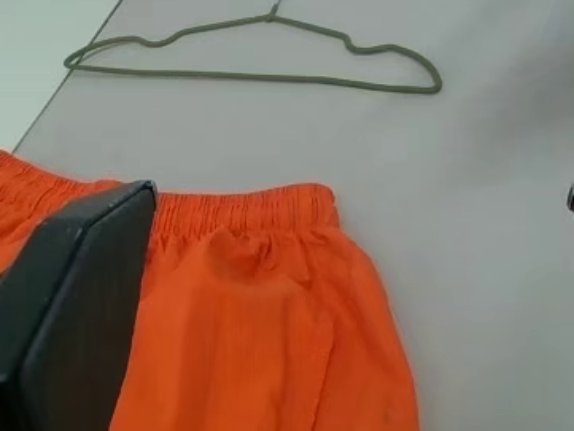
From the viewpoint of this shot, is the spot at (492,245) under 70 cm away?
Yes.
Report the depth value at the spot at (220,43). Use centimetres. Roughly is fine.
~48 cm.
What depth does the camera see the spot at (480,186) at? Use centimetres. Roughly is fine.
~33 cm.
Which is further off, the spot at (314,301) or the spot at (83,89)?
The spot at (83,89).
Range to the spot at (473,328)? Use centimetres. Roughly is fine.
~27 cm.
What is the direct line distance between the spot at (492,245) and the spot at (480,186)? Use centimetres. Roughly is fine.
~4 cm.
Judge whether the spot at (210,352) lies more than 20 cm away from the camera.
Yes.
